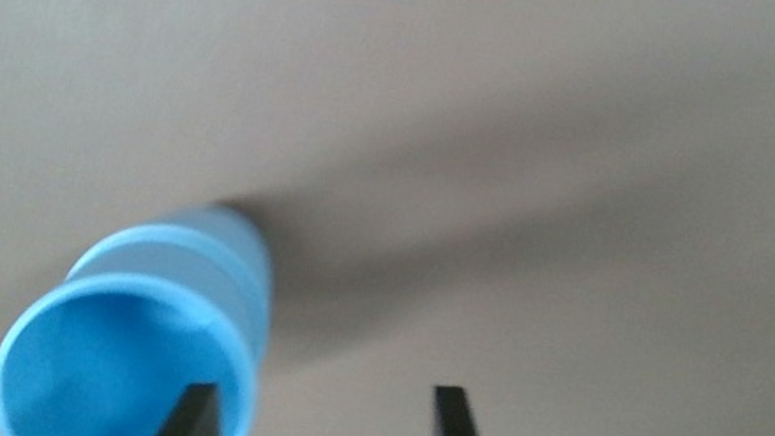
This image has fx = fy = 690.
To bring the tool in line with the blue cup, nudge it left.
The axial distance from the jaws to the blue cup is 11.9 centimetres.
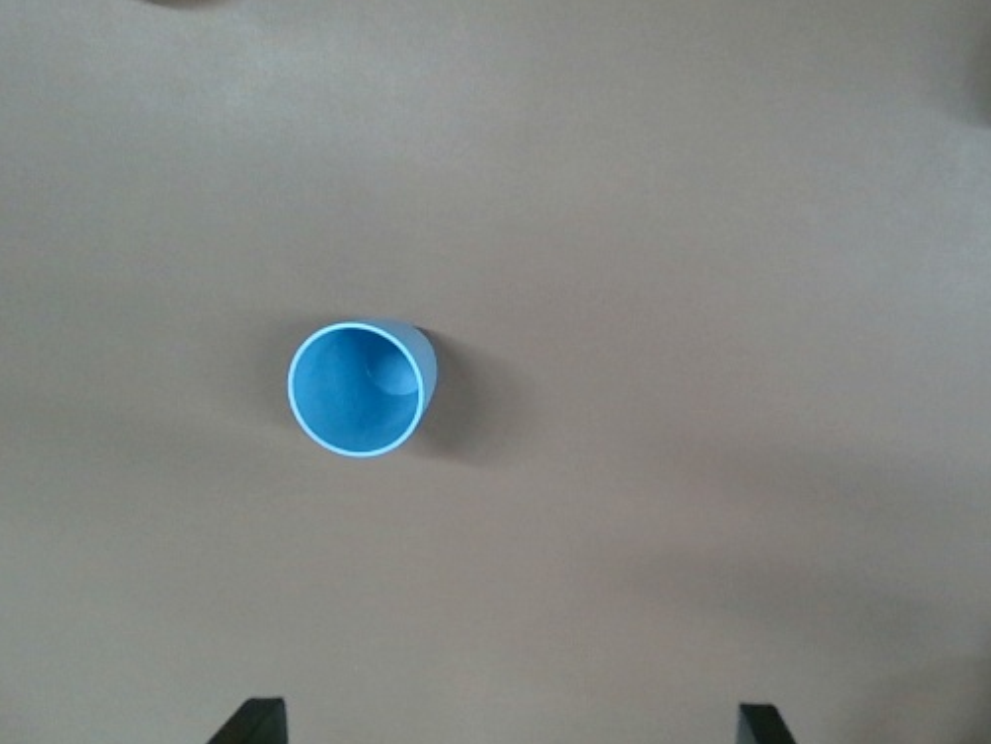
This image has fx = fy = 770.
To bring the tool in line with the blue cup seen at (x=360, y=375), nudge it left.
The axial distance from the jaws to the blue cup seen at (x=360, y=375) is 36.5 centimetres.
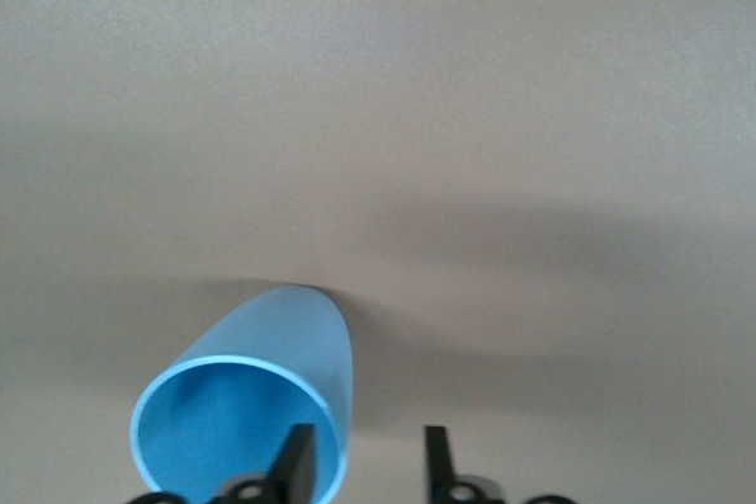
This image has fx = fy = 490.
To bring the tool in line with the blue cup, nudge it left.
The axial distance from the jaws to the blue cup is 7.7 centimetres.
